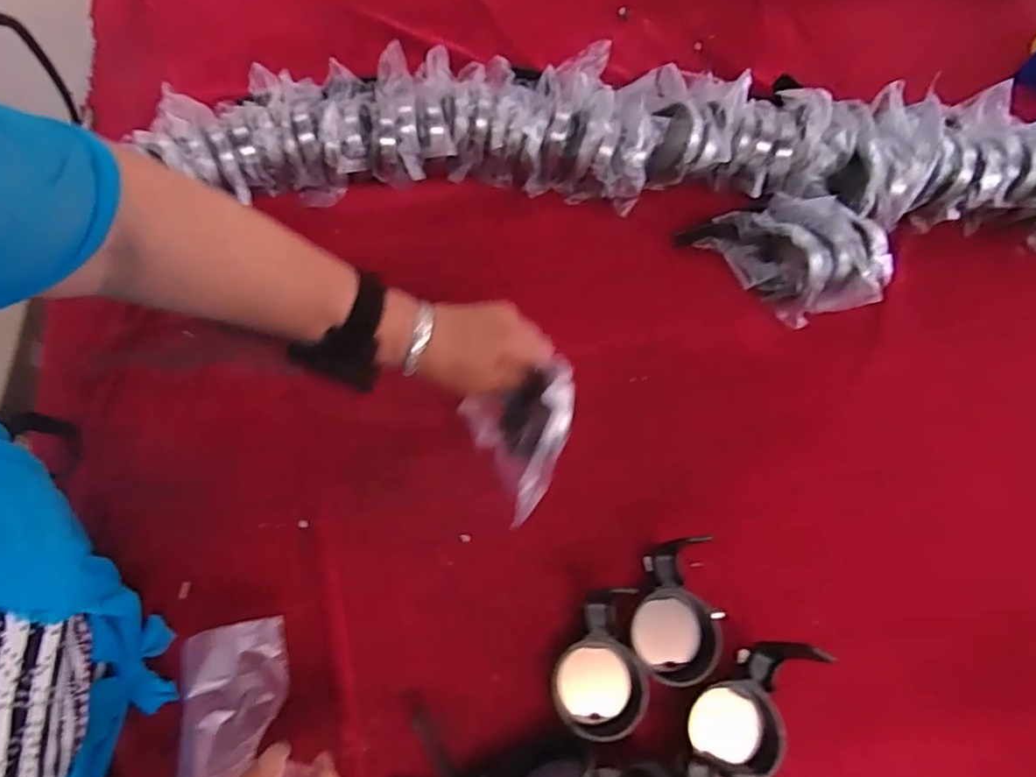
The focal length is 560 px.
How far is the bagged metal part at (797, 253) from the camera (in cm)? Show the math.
Edge pixels: (675, 239), (893, 272)
Real span ≈ 21.6 cm
Apparent span = √((893 - 675)² + (272 - 239)²) = 220 px
Distance = focal length · real span / apparent span = 560 · 21.6 / 220 = 55.0 cm
